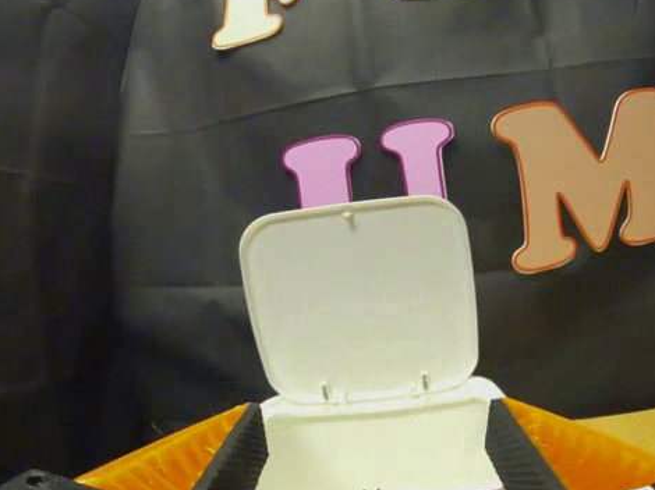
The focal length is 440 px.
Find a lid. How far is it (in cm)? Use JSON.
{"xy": [358, 266], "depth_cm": 33.6}
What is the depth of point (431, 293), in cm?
33.6
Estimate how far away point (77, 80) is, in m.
0.687
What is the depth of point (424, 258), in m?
0.334
